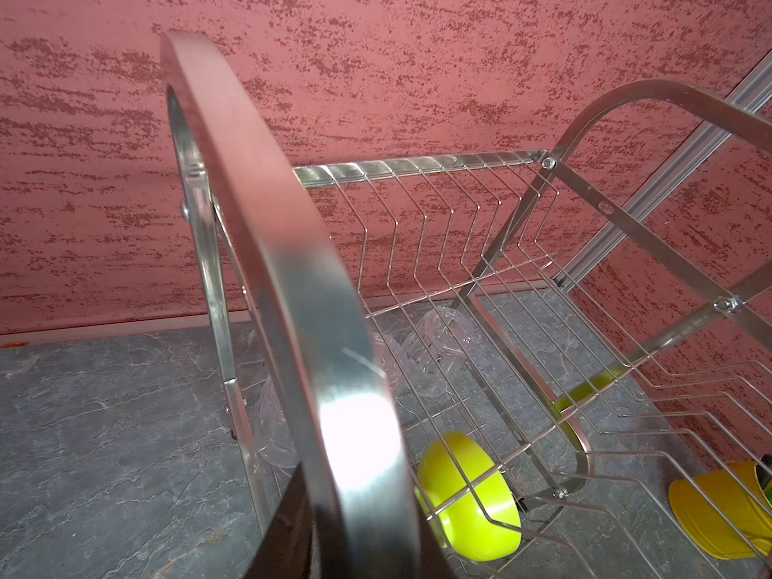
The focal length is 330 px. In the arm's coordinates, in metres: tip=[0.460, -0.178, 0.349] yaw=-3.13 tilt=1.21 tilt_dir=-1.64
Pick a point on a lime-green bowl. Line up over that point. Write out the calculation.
Lime-green bowl: at (480, 539)
Where the gripper would land: (272, 572)
Gap right in the image ≈ 0.173 m
Gap up in the image ≈ 0.015 m
Image right, in the arm's axes = (cos(yaw), sin(yaw)) = (cos(-3.13), sin(-3.13)) = (-1.000, -0.012)
Image up, in the arm's axes = (-sin(yaw), cos(yaw)) = (0.012, -1.000)
Move = gap right · image right + gap up · image up = 0.173 · (-1.000, -0.012) + 0.015 · (0.012, -1.000) = (-0.173, -0.017) m
Goal = tip + move = (0.460, -0.178) + (-0.173, -0.017) = (0.287, -0.195) m
Distance to move = √((-0.173)² + (-0.017)²) = 0.174 m
Lined up before the move (within 0.02 m)? 0.174 ≥ 0.02, so no
